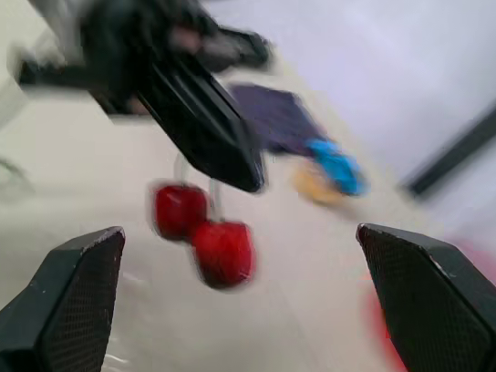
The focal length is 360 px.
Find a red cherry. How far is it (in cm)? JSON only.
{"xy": [179, 202], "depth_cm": 14.9}
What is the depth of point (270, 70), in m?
0.73
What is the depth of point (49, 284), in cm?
6.6
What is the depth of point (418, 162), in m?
0.75
